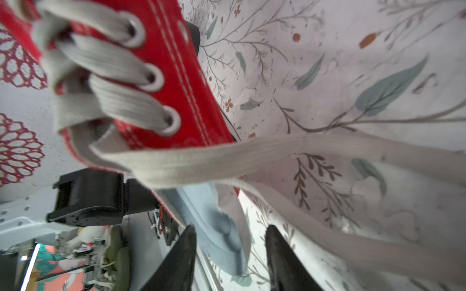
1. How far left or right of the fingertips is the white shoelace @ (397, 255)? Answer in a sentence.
The horizontal offset in the image from the tool tip to the white shoelace @ (397, 255) is 7.9 centimetres right.
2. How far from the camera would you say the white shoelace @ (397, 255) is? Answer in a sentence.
From the look of it, the white shoelace @ (397, 255) is 7.7 centimetres from the camera.
